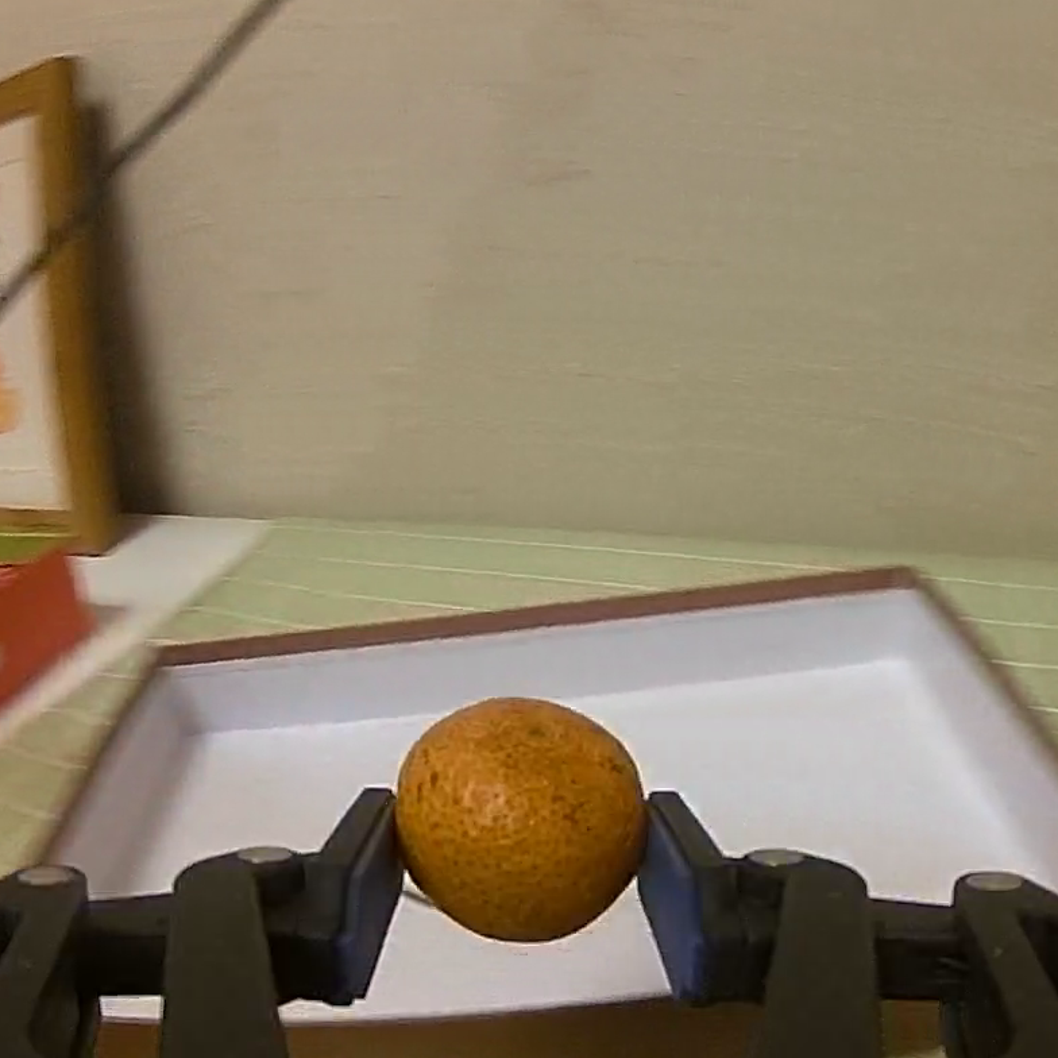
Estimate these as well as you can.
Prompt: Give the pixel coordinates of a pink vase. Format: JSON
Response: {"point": null}

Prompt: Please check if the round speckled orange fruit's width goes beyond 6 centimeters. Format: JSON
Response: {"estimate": false}

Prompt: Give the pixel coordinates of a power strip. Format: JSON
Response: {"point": null}

